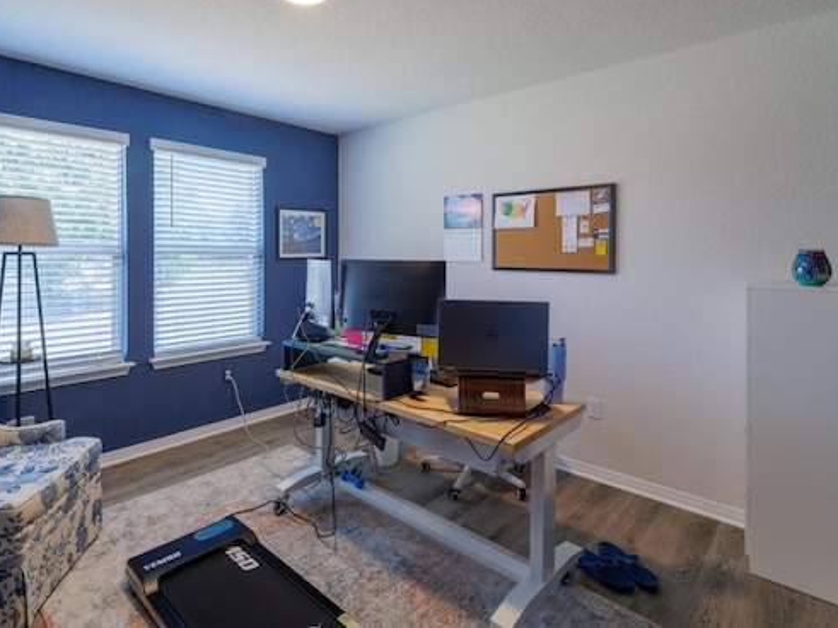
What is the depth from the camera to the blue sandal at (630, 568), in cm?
202.1
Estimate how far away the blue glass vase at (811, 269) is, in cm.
200.8
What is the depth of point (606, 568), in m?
2.00
